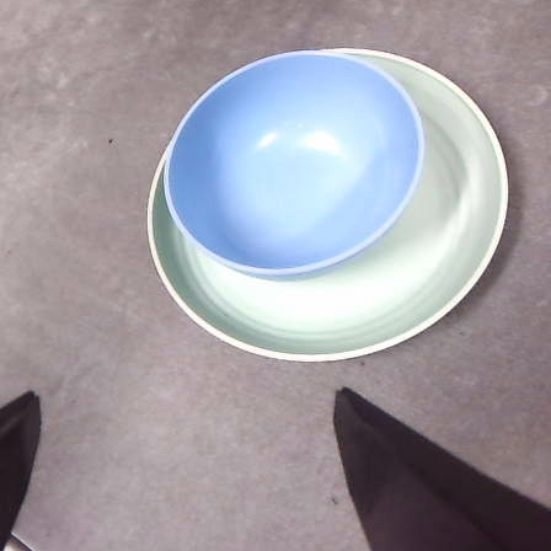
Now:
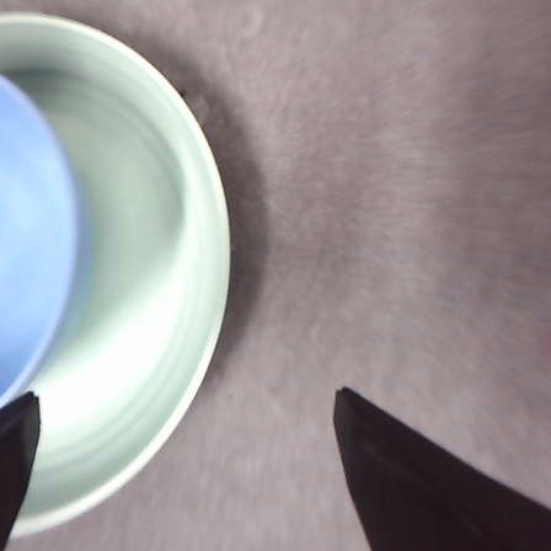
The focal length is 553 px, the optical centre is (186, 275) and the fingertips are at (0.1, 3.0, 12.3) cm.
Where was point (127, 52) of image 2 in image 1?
[449, 83]
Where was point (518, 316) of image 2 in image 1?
out of view
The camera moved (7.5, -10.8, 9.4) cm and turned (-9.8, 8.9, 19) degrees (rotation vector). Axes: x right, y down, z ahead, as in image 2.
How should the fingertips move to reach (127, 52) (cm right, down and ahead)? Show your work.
Same point in image 1: (449, 83)
Lens distortion: small
With the camera's turn undone = (449, 83) rotated by (9.8, -8.9, -19) degrees = (276, -82)
Parallax in x = 276 - 127 = 149 px
Pixels from centre = 276 - 186 = 90 px
Depth = (focal length · move right - pixels from centre · move ahead) / parallax = (553 · 7.5 - 90 · 9.4) / 149 = (4147.5 - 846) / 149 = 3301.5 / 149 = 22.2 cm
Right of the camera = (x - centre x) · depth / focal length = (127 - 186) · 22.2 / 553 = -2.4 cm
Down from the camera = (y - centre y) · depth / focal length = (52 - 275) · 22.2 / 553 = -9.0 cm
Offset = (right, down, depth) - fingertips = (-2.4, -9.0, 22.2) - (0.1, 3.0, 12.3) = (-2.5, -12.0, 9.9) cm
Between the fingers? no
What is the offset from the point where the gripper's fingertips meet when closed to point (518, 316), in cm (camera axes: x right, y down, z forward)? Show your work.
Same point in image 1: out of view, so can't triangulate
Estimated depth ≈ 19.4 cm
Right of the camera ≈ 11.5 cm
Down from the camera ≈ 1.5 cm
Offset = (right, down, depth) - fingertips = (11.5, 1.5, 19.4) - (0.1, 3.0, 12.3) = (11.4, -1.5, 7.1) cm
Between the fingers? no
